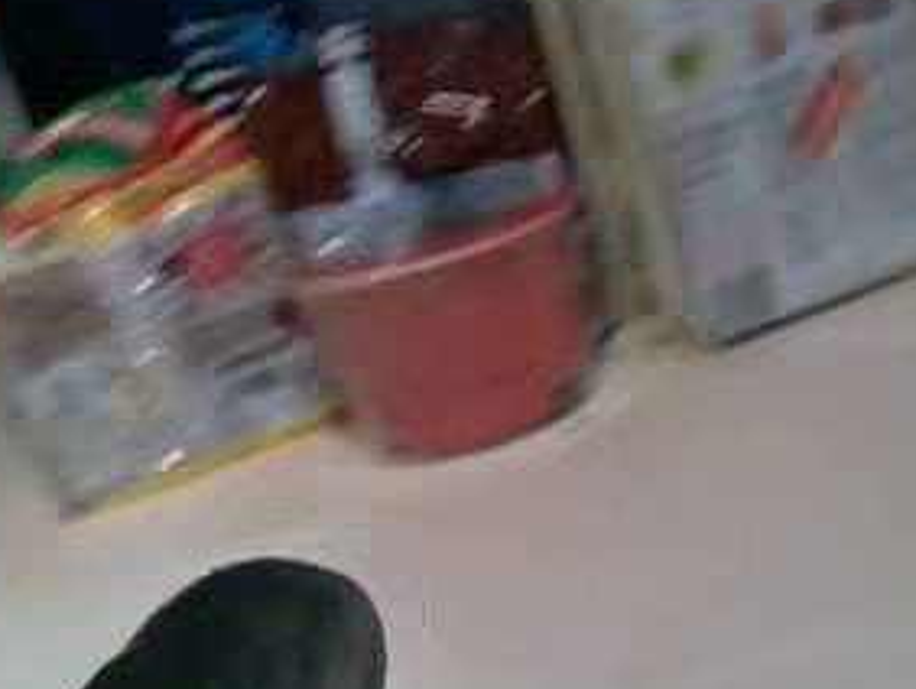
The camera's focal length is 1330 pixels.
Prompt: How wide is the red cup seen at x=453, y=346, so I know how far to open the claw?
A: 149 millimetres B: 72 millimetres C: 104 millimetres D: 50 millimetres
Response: C

